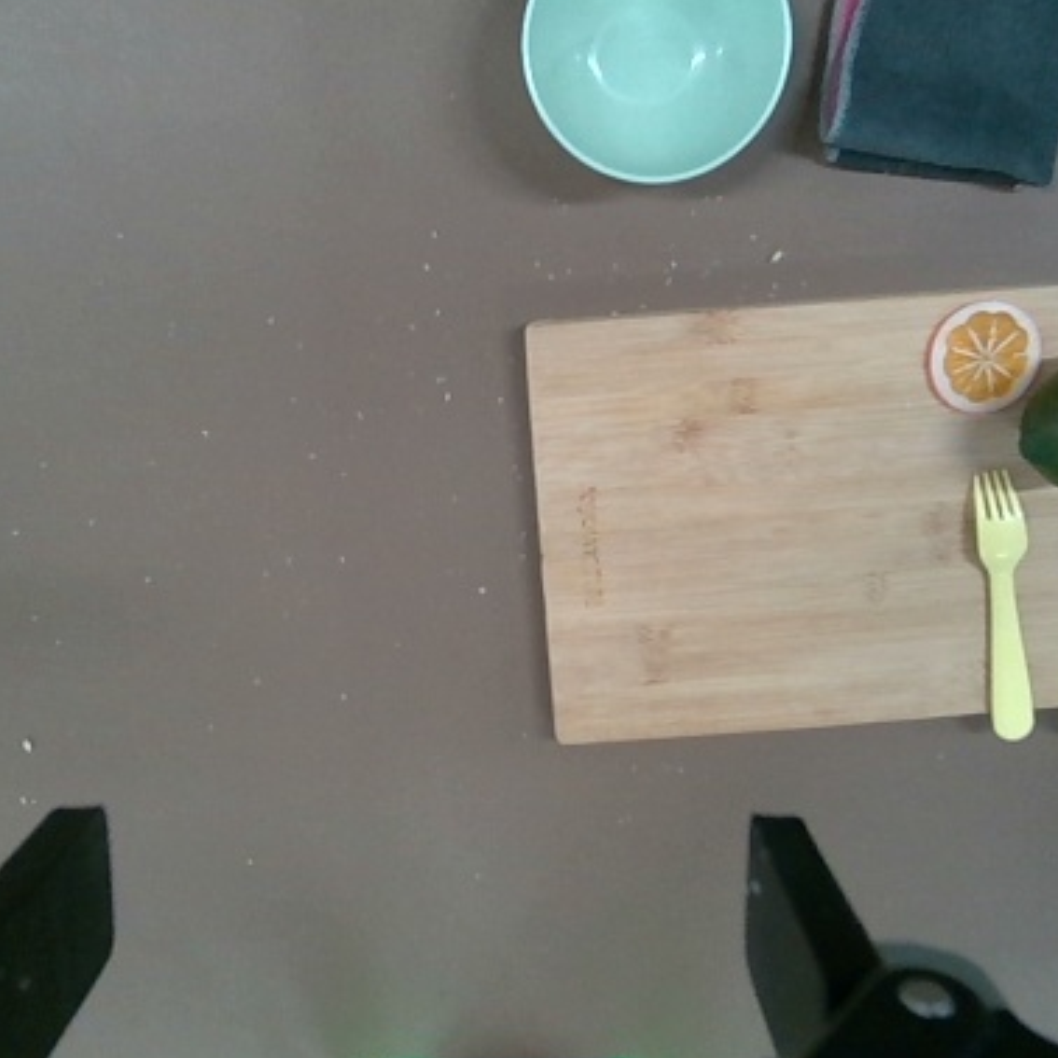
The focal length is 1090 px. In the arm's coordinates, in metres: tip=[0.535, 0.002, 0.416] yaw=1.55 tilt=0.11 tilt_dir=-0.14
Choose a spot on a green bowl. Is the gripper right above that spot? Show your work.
Green bowl: at (656, 40)
Where the gripper would land: (492, 379)
Gap right in the picture ~ 0.082 m
Gap up in the picture ~ 0.166 m
Picture right, in the arm's axes = (cos(yaw), sin(yaw)) = (cos(1.55), sin(1.55)) = (0.021, 1.000)
Picture up, in the arm's axes = (-sin(yaw), cos(yaw)) = (-1.000, 0.021)
Move = gap right * picture right + gap up * picture up = 0.082 * (0.021, 1.000) + 0.166 * (-1.000, 0.021) = (-0.164, 0.085) m
New position = tip + move = (0.535, 0.002) + (-0.164, 0.085) = (0.371, 0.087) m
Distance to move = sqrt((-0.164)**2 + 0.085**2) = 0.185 m
Lined up (within 0.02 m)? 0.185 >= 0.02, so no
